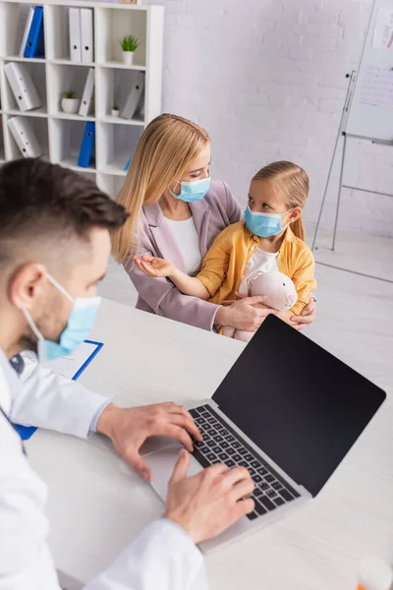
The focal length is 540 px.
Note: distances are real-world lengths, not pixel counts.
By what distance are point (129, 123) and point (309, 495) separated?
3.15m

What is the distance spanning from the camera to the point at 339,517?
0.89m

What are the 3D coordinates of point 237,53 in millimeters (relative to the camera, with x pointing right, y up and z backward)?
(284, 1681, -3730)

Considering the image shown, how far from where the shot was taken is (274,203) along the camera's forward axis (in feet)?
5.69

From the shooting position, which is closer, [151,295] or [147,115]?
[151,295]

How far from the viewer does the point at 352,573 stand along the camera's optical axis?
80 cm

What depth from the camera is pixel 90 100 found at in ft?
12.1

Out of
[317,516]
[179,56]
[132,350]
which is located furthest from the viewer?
[179,56]

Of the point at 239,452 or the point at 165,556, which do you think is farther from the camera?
the point at 239,452

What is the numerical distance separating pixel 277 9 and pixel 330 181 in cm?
122

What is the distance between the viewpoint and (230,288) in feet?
5.95

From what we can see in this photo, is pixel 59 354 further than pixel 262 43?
No

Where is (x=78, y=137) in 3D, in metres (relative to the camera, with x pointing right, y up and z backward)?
(-0.91, 1.22, -4.13)

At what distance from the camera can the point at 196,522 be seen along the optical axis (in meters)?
0.79

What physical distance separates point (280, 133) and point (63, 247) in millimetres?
3381

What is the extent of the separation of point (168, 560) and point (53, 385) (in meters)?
0.46

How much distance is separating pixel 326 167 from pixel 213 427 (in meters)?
3.26

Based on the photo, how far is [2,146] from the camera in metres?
4.19

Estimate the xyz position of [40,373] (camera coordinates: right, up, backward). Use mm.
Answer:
(-321, -161, -1103)

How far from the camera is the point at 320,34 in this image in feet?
11.7

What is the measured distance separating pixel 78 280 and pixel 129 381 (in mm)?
425

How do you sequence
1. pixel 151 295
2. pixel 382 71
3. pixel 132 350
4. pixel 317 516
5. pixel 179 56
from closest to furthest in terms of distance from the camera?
pixel 317 516 < pixel 132 350 < pixel 151 295 < pixel 382 71 < pixel 179 56

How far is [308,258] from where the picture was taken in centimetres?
180
